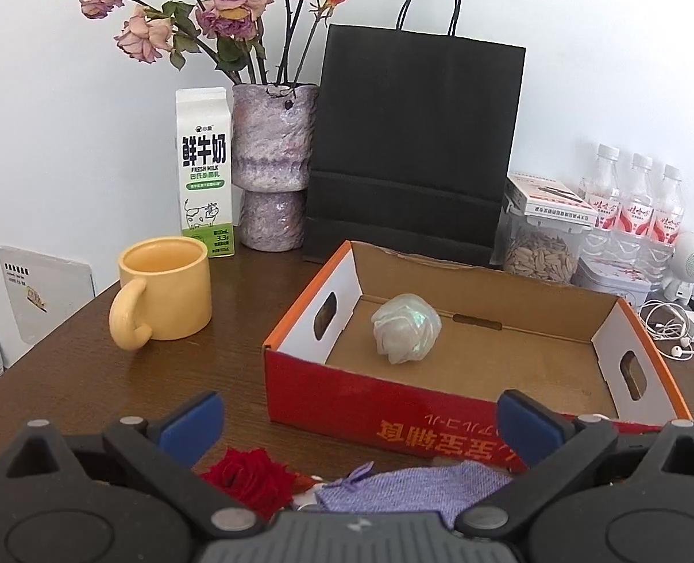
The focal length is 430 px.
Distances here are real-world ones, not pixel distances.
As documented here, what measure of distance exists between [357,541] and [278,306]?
0.443 m

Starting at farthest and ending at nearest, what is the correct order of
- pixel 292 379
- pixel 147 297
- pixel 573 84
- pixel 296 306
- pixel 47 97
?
pixel 47 97
pixel 573 84
pixel 147 297
pixel 296 306
pixel 292 379

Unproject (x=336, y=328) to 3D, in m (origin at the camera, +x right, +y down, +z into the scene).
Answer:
(-0.011, 0.047, 0.428)

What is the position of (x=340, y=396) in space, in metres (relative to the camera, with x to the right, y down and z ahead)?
(-0.005, 0.079, 0.288)

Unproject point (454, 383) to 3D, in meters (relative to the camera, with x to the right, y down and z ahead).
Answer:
(0.100, 0.095, 0.385)

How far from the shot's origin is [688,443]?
0.068 metres

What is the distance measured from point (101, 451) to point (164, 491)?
0.095ft

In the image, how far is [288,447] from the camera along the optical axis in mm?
302

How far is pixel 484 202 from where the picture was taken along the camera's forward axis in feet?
1.707

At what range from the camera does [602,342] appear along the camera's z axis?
42.9 centimetres

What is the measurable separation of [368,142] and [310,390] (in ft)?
1.155

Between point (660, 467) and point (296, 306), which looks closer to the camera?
point (660, 467)

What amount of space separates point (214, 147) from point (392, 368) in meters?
0.358

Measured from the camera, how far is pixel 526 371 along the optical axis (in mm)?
405

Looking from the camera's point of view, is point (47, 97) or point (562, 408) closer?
point (562, 408)

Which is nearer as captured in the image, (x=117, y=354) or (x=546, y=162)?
(x=117, y=354)

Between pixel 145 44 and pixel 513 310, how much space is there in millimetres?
537

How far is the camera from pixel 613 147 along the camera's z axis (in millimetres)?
543

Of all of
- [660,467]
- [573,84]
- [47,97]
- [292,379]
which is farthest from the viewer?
[47,97]

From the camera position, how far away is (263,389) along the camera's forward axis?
1.177ft

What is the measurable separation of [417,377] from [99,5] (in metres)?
0.637

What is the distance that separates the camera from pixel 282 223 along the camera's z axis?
0.609 meters

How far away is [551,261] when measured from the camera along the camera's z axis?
526mm
